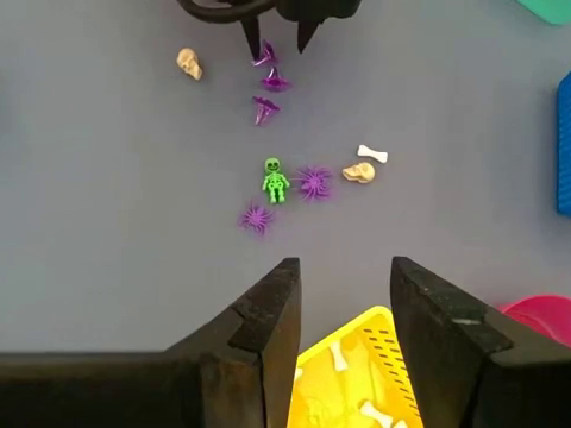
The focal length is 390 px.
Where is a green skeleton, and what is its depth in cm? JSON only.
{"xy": [276, 184], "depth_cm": 29.5}
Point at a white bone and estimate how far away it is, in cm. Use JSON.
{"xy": [365, 152], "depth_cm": 31.7}
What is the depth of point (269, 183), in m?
0.295
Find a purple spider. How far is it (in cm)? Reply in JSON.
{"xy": [313, 177], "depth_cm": 30.4}
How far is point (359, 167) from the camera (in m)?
0.306
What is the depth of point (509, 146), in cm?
34.0
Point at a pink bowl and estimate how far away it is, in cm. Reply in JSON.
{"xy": [556, 315], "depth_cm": 29.9}
